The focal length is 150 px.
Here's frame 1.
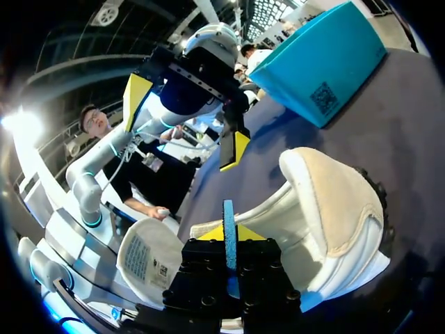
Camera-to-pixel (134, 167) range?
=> About 774 millimetres from the camera.
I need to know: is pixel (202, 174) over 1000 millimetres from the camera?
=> no
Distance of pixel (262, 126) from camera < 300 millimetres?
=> no
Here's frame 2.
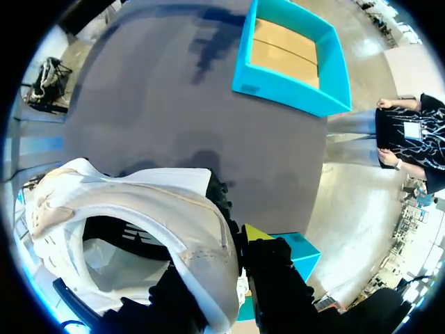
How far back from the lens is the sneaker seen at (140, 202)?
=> It's about 70 millimetres away.
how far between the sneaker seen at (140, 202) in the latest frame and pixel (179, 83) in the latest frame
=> Looks like 367 millimetres.
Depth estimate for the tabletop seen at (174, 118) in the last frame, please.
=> It's about 337 millimetres away.
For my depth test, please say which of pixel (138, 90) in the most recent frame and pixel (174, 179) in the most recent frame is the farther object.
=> It would be pixel (138, 90) in the most recent frame.
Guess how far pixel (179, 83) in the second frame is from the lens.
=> Somewhere near 323 millimetres.
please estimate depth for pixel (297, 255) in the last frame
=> It's about 317 millimetres away.
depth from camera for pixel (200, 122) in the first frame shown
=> The camera is 3387 millimetres from pixel (200, 122) in the first frame shown.
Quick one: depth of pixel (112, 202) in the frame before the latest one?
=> It's about 2031 millimetres away.
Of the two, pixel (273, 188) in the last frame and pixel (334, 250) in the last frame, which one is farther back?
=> Looks like pixel (334, 250) in the last frame.
